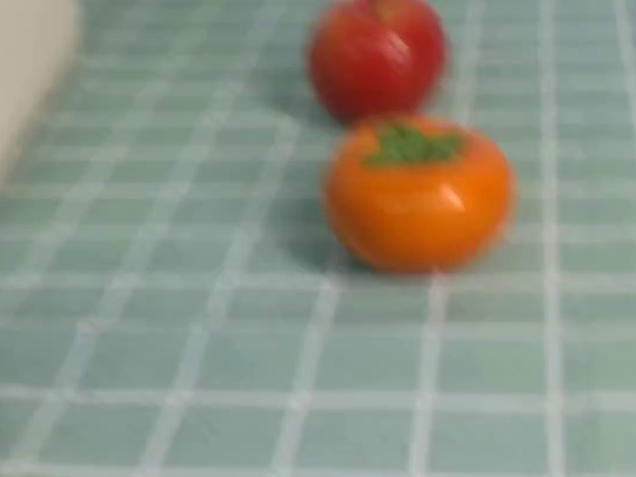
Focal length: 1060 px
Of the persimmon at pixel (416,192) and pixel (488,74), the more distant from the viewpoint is pixel (488,74).
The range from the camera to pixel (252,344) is 453 millimeters.
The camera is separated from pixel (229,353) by 450 millimeters.
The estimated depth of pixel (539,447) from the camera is 388 millimeters.
